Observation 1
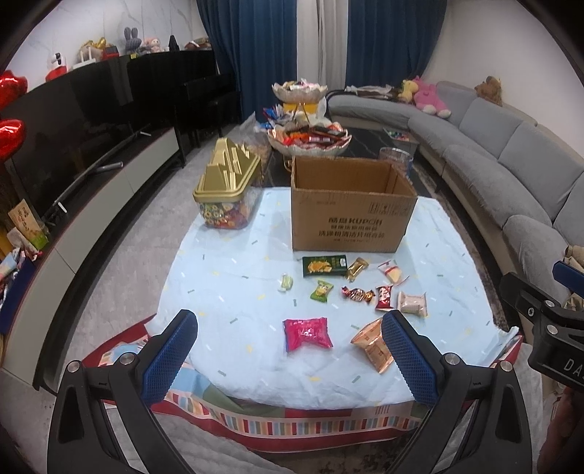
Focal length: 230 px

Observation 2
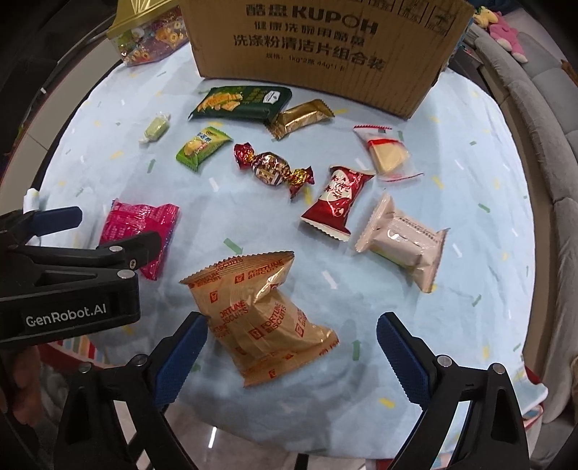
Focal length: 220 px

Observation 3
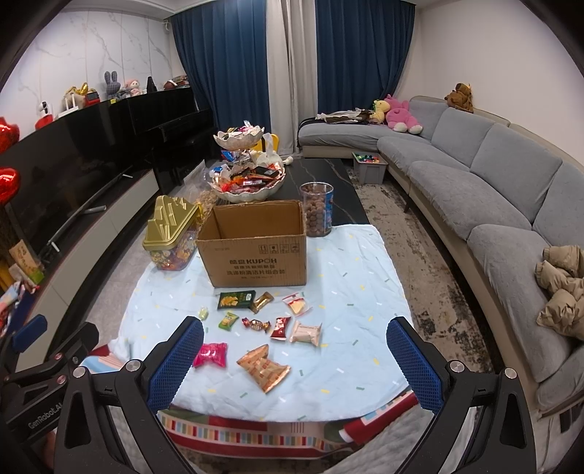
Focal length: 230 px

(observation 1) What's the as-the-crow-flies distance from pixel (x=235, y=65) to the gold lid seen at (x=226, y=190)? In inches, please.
101.1

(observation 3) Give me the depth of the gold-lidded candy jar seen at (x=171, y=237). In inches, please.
21.2

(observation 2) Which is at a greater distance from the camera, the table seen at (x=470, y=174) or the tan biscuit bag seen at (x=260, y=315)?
table

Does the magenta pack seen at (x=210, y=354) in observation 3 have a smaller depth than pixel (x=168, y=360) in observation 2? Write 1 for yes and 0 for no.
0

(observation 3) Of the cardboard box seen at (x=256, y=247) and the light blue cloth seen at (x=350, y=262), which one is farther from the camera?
light blue cloth

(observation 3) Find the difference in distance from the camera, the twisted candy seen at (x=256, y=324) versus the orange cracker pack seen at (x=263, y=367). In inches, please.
3.5

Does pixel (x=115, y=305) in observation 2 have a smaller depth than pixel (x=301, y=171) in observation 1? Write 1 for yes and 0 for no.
1

